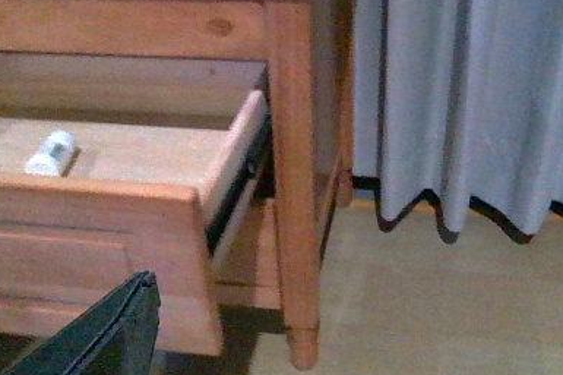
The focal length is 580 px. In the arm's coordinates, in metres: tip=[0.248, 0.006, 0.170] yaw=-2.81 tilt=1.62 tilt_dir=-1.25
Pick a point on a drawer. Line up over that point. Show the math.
Drawer: at (51, 227)
Spot straight below the gripper: below the picture
Error right in the picture ≈ -0.202 m
Error up in the picture ≈ 0.237 m
Picture right, in the arm's axes = (cos(yaw), sin(yaw)) = (cos(-2.81), sin(-2.81)) = (-0.946, -0.326)
Picture up, in the arm's axes = (-sin(yaw), cos(yaw)) = (0.326, -0.946)
Move = error right * picture right + error up * picture up = -0.202 * (-0.946, -0.326) + 0.237 * (0.326, -0.946) = (0.268, -0.158) m
Goal = tip + move = (0.248, 0.006) + (0.268, -0.158) = (0.516, -0.152) m
Length of the move = sqrt(0.268^2 + (-0.158)^2) = 0.311 m
Lined up already (within 0.02 m)? 0.311 >= 0.02, so no
